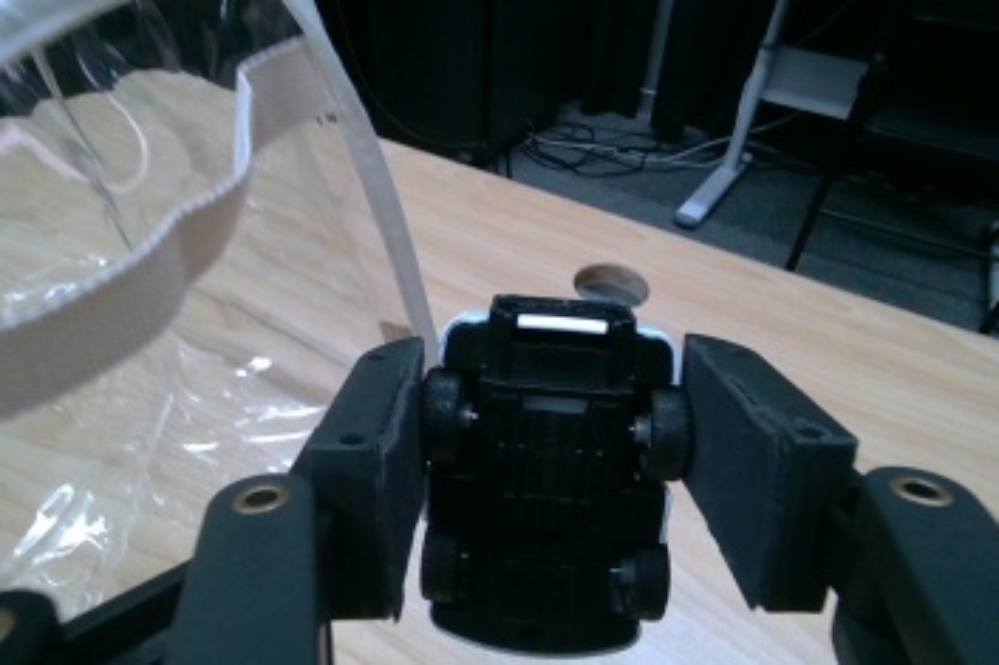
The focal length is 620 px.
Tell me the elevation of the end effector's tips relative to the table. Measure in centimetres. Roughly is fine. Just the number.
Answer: 16
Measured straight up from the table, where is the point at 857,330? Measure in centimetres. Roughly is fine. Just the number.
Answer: 0
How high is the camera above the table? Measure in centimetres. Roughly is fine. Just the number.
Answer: 24
